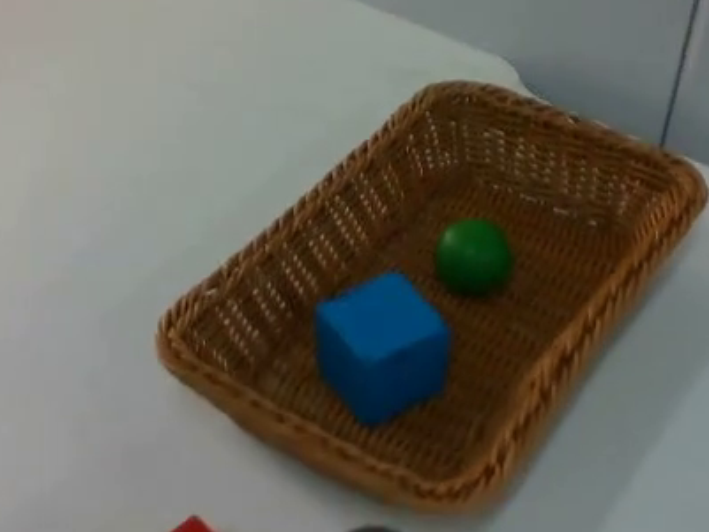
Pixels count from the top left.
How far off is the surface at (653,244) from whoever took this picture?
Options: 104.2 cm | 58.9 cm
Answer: 58.9 cm
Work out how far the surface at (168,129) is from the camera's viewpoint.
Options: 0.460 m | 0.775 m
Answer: 0.775 m
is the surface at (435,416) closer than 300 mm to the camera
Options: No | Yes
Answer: No
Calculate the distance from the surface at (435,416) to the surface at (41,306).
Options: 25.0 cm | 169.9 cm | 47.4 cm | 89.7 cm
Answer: 25.0 cm
